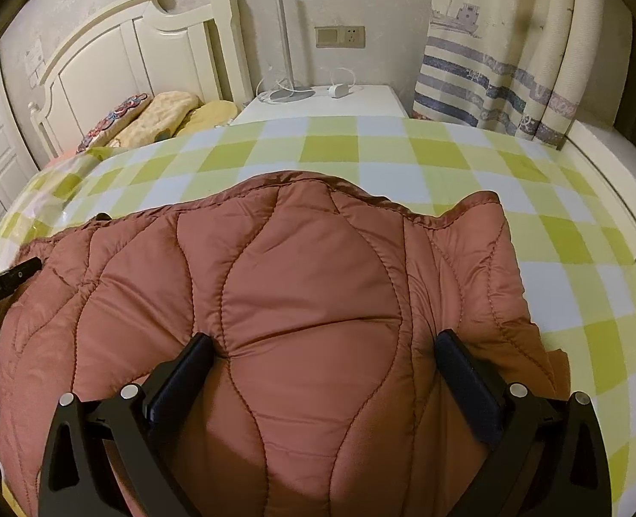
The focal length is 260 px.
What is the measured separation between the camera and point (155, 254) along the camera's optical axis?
0.408 ft

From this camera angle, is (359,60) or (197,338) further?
(359,60)

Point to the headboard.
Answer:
[122,57]

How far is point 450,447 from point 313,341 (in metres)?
0.066

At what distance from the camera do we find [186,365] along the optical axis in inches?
3.14

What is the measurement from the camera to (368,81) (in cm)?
85.6

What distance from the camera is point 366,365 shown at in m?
0.086

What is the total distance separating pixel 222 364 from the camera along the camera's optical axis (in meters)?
0.096

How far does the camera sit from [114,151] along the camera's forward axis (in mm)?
366

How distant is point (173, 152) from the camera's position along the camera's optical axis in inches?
11.52

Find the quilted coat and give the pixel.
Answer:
[306, 288]

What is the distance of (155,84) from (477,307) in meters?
1.204

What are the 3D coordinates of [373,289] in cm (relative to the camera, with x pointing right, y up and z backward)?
(2.3, -1.3, -10.6)

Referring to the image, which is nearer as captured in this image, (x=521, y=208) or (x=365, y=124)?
(x=521, y=208)

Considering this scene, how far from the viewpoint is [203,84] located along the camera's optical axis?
0.776 metres

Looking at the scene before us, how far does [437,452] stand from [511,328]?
2.39 inches

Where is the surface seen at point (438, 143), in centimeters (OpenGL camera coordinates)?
(14.1, 13.6, -26.5)

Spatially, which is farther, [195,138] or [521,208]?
[195,138]

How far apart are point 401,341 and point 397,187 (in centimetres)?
15.1
